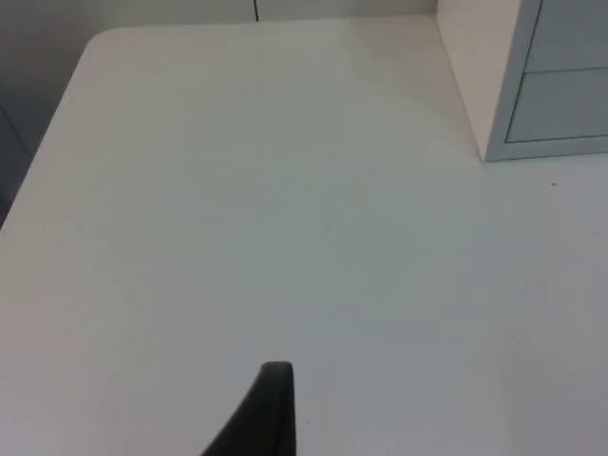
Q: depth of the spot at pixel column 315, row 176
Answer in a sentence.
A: Seen from the camera, the spot at pixel column 315, row 176 lies at a depth of 21.8 inches.
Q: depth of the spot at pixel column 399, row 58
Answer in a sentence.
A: Seen from the camera, the spot at pixel column 399, row 58 lies at a depth of 26.4 inches.
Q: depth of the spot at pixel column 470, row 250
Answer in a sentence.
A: Seen from the camera, the spot at pixel column 470, row 250 lies at a depth of 19.2 inches.
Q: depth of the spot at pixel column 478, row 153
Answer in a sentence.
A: Seen from the camera, the spot at pixel column 478, row 153 lies at a depth of 22.1 inches.
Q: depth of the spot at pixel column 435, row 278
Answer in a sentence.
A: Seen from the camera, the spot at pixel column 435, row 278 lies at a depth of 18.5 inches.
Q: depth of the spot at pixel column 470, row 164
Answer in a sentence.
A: Seen from the camera, the spot at pixel column 470, row 164 lies at a depth of 21.7 inches.
